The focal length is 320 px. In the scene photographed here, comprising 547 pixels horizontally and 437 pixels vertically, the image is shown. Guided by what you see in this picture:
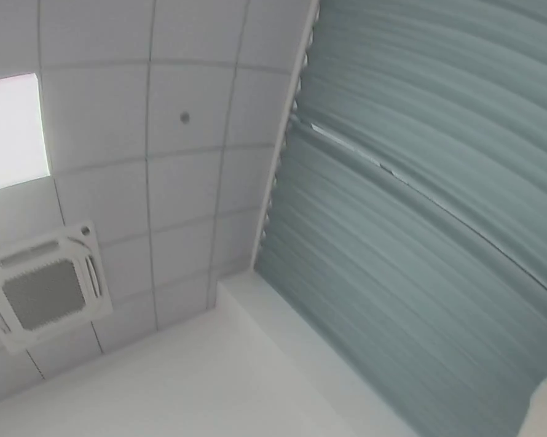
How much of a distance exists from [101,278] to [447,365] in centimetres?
267.4

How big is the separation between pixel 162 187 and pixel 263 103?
993 millimetres

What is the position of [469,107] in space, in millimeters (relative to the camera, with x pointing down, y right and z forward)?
(-674, 1063, 1633)

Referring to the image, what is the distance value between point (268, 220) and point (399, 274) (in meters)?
1.436

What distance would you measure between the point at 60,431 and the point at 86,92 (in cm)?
249.9

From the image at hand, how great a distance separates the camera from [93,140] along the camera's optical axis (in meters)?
1.822

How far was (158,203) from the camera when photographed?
235.1 cm

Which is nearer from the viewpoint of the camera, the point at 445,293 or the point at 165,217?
the point at 445,293

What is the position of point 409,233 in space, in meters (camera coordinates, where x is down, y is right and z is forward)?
(0.069, 0.900, 2.040)

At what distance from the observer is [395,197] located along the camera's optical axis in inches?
82.07

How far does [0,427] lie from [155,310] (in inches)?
70.94

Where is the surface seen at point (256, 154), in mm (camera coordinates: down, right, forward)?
(-534, -141, 2740)

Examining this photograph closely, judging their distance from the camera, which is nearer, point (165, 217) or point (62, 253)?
point (62, 253)

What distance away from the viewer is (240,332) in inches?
120.44

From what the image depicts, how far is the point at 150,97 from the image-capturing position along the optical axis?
1936 mm

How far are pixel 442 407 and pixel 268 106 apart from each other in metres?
2.686

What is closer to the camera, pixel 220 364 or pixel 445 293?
pixel 445 293

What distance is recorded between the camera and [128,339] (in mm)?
2768

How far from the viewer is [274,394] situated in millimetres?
2562

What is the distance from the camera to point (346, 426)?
2.094 metres

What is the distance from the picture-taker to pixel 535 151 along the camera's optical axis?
139.3cm
